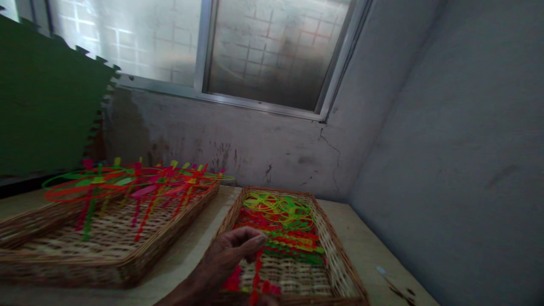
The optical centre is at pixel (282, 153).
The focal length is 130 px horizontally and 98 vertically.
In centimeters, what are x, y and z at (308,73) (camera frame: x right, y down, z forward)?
(13.4, -55.4, 69.5)

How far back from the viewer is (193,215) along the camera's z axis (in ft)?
1.42

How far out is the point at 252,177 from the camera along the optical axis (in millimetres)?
729

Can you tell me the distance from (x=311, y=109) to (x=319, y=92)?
121mm

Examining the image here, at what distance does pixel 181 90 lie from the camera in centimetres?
61.9

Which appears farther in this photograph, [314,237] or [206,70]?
[206,70]

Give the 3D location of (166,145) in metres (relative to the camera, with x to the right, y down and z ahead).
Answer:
(-0.584, -0.050, 0.665)

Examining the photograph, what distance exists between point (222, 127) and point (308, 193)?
0.58m

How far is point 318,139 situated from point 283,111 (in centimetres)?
26.0

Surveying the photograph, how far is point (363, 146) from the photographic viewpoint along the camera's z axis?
0.70 meters

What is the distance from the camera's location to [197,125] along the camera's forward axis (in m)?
0.63

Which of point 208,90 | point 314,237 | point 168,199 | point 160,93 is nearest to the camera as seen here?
point 314,237

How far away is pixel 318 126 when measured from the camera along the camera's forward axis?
664 millimetres

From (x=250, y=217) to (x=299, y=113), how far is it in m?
0.64

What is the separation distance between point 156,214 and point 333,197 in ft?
2.66

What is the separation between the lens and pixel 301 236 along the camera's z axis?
420mm

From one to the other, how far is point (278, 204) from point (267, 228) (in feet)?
0.38

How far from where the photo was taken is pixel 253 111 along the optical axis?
0.62 m

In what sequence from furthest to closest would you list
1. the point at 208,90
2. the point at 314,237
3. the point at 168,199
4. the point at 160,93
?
the point at 208,90, the point at 160,93, the point at 168,199, the point at 314,237

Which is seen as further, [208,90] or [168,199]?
[208,90]

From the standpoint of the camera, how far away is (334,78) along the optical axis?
66.0cm

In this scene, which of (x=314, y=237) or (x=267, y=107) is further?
(x=267, y=107)

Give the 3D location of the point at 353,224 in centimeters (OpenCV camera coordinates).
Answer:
(30.1, 40.7, 56.5)
